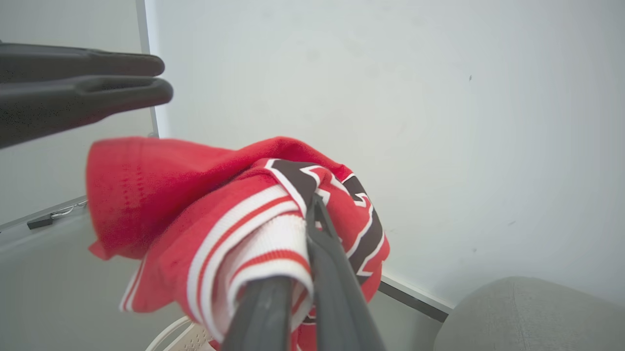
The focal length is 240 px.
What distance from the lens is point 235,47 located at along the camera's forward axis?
630mm

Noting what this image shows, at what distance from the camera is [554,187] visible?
1.327 ft

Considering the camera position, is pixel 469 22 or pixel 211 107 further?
pixel 211 107

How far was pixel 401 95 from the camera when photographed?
1.572 feet

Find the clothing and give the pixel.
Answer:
(161, 195)

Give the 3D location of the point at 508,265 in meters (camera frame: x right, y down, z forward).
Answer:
(0.422, 0.152, 0.490)

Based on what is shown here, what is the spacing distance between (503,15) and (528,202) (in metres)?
0.330

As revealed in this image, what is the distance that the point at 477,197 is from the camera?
0.476 meters

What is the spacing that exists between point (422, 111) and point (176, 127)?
85.5 centimetres

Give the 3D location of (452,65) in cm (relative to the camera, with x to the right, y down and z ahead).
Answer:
(25.6, -23.6, 41.8)

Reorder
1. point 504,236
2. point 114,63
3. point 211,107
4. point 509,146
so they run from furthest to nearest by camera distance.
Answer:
point 211,107 > point 504,236 > point 509,146 > point 114,63

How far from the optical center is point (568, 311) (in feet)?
0.974

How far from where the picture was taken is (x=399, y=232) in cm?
59.1

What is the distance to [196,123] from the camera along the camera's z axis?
32.32 inches

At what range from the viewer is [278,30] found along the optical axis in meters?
0.555

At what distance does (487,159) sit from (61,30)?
1.090 meters

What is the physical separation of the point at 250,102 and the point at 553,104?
2.168 ft

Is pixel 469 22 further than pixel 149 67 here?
Yes
